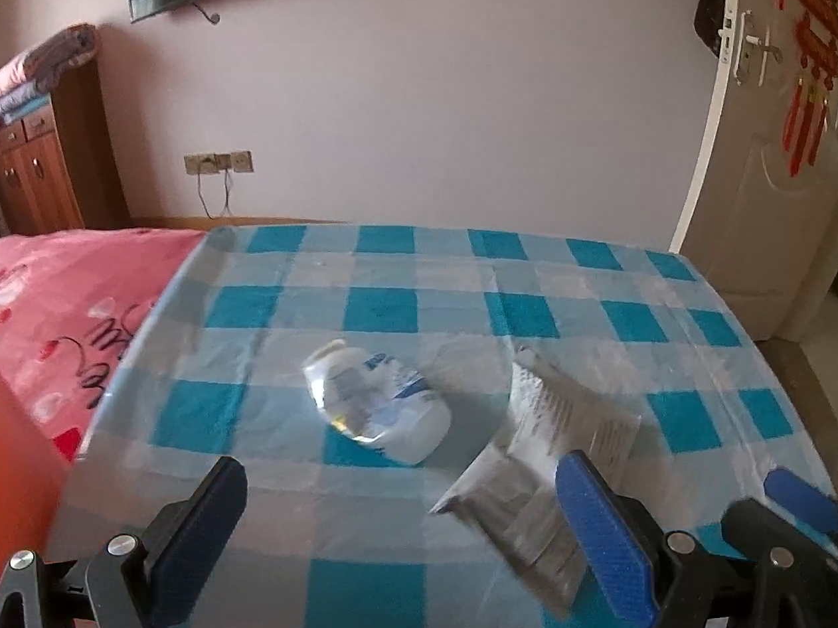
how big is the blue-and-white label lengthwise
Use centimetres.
9.6
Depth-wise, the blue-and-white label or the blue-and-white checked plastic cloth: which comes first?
blue-and-white checked plastic cloth
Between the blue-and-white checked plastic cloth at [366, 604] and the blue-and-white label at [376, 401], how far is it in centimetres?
11.2
